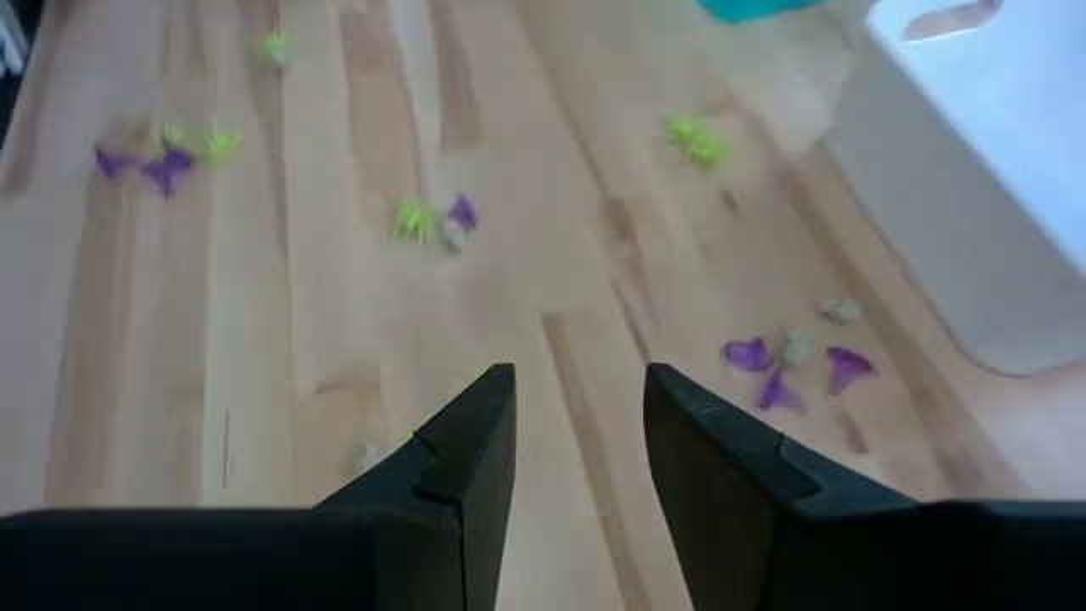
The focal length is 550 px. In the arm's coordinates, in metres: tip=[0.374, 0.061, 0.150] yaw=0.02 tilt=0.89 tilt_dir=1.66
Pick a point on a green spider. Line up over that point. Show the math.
Green spider: pixel (416, 218)
Spot straight below the gripper: (593, 521)
Error right in the image: about -0.098 m
Error up in the image: about 0.168 m
Image right, in the arm's axes = (cos(yaw), sin(yaw)) = (cos(0.02), sin(0.02)) = (1.000, 0.020)
Image up, in the arm's axes = (-sin(yaw), cos(yaw)) = (-0.020, 1.000)
Move = error right * image right + error up * image up = -0.098 * (1.000, 0.020) + 0.168 * (-0.020, 1.000) = (-0.101, 0.166) m
Target = tip + move = (0.374, 0.061) + (-0.101, 0.166) = (0.273, 0.227) m
Length of the move = sqrt((-0.101)^2 + 0.166^2) = 0.194 m
Lined up before moving (within 0.02 m)? 0.194 >= 0.02, so no
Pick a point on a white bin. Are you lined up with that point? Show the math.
White bin: pixel (956, 138)
Spot straight below the gripper: (593, 521)
Error right in the image: about 0.167 m
Error up in the image: about 0.147 m
Image right, in the arm's axes = (cos(yaw), sin(yaw)) = (cos(0.02), sin(0.02)) = (1.000, 0.020)
Image up, in the arm's axes = (-sin(yaw), cos(yaw)) = (-0.020, 1.000)
Move = error right * image right + error up * image up = 0.167 * (1.000, 0.020) + 0.147 * (-0.020, 1.000) = (0.164, 0.150) m
Target = tip + move = (0.374, 0.061) + (0.164, 0.150) = (0.538, 0.211) m
Length of the move = sqrt(0.164^2 + 0.150^2) = 0.222 m
Lined up (within 0.02 m)? 0.222 >= 0.02, so no
